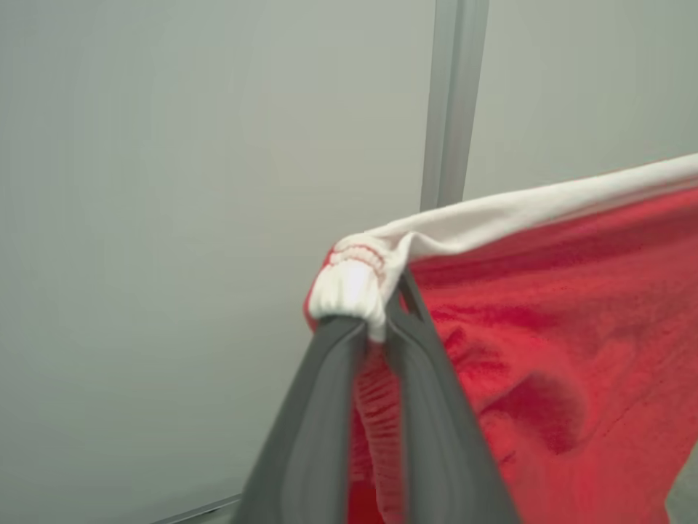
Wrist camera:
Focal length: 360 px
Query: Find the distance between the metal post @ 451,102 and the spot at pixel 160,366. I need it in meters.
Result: approximately 0.497 m
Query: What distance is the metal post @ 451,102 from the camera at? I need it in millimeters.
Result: approximately 411 mm
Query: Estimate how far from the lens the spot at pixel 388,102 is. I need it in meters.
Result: approximately 0.390 m
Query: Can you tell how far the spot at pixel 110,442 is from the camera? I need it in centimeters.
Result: approximately 50.1 cm
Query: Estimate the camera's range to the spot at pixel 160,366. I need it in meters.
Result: approximately 0.467 m
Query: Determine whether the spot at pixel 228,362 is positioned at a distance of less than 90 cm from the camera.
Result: yes
